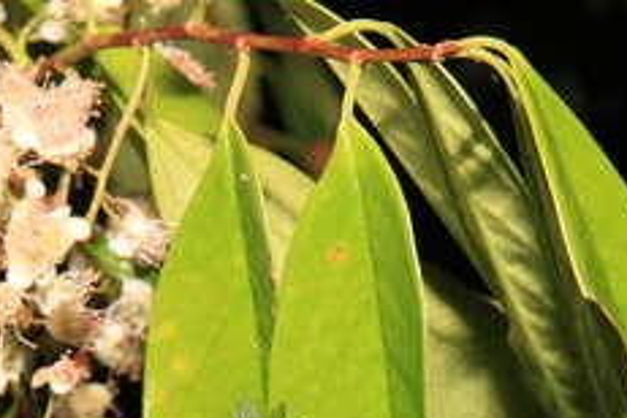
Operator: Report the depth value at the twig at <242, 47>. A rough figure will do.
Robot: 21 cm
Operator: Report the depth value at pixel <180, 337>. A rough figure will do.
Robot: 21 cm
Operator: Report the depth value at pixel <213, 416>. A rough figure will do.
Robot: 21 cm
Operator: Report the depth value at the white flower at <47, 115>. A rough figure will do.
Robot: 22 cm
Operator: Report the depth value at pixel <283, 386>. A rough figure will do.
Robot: 20 cm
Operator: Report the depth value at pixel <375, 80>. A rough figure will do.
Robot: 22 cm
